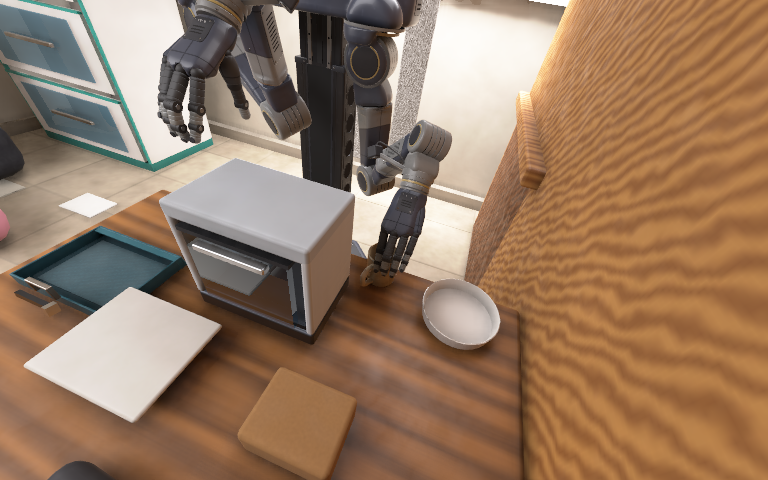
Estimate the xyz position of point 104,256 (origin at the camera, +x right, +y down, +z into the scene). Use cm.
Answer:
(-58.6, 3.5, 60.8)

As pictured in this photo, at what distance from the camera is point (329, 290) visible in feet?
1.686

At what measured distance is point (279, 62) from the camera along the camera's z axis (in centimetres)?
57.2

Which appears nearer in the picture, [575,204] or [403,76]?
[575,204]

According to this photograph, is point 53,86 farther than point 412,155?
Yes

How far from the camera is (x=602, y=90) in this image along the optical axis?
1.985ft

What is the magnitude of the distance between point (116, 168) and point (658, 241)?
2.876 meters

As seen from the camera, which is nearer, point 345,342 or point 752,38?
point 752,38

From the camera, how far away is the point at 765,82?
258 mm

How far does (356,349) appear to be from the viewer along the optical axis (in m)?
0.535

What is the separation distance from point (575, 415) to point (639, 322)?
146 millimetres

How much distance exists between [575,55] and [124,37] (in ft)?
7.641

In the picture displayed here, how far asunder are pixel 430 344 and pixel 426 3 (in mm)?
1584

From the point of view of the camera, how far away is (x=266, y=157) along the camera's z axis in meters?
2.476

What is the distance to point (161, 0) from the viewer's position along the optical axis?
1809mm

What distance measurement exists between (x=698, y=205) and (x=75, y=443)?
0.788 m

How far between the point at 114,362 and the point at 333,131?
78.1 centimetres

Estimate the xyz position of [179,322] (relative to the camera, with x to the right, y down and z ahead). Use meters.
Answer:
(-0.345, 0.139, 0.490)

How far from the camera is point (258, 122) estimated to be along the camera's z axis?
251.8 cm

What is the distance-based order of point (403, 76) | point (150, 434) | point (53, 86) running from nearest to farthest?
point (150, 434), point (403, 76), point (53, 86)

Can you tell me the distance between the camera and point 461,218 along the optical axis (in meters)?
2.172

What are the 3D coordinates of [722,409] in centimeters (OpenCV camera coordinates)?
(24.5, 12.3, 21.0)

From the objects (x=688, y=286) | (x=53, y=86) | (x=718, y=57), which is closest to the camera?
(x=688, y=286)
